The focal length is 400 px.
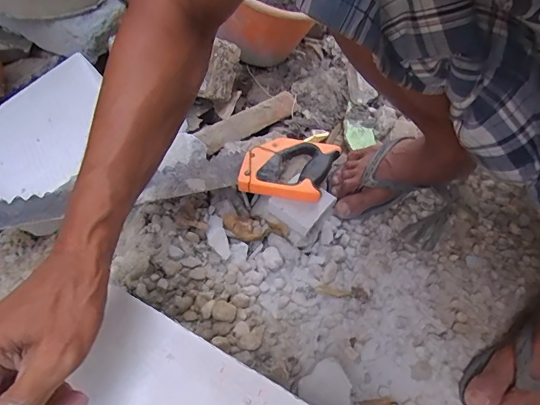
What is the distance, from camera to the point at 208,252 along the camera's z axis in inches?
22.26

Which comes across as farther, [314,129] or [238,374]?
[314,129]

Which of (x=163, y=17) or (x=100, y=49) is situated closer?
(x=163, y=17)

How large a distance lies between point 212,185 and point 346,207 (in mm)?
205

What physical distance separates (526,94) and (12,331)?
1.455 feet

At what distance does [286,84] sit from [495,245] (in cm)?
47.9

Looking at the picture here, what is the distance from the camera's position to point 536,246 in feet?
1.943

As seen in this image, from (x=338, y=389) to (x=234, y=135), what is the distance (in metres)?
0.432

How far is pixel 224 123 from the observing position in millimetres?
693

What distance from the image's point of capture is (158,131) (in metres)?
0.349

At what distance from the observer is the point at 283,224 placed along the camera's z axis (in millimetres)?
588

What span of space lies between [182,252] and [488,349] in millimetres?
414

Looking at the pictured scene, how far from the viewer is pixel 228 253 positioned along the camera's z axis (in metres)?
0.558

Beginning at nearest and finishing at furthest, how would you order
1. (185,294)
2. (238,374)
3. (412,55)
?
(412,55) < (238,374) < (185,294)

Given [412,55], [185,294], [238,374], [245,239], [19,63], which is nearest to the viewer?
[412,55]

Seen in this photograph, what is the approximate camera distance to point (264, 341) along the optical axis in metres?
0.506

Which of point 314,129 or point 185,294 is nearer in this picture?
point 185,294

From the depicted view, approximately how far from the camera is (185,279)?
0.538m

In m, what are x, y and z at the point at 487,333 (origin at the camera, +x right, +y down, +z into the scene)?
(0.282, 0.170, 0.519)

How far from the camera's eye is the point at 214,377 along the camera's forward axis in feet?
1.195

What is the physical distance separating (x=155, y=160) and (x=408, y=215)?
0.421m

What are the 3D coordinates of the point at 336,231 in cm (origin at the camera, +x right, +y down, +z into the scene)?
(10.1, 4.5, 60.7)

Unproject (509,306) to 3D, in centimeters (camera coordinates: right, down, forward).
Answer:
(32.3, 14.0, 54.0)
